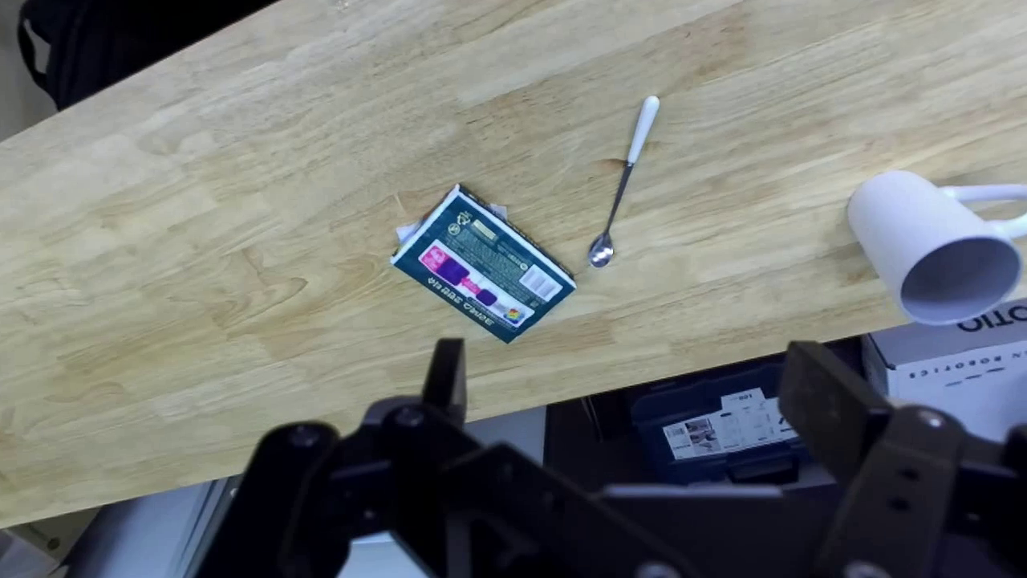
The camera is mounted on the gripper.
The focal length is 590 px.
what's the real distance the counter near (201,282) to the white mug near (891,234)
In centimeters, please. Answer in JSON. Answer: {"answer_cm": 69.1}
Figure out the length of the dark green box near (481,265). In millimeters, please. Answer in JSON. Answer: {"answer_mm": 159}
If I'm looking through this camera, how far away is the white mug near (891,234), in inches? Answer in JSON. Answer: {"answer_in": 18.7}
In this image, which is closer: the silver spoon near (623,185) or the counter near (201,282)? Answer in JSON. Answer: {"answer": "silver spoon"}
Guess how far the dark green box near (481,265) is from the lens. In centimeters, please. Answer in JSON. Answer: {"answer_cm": 58.8}
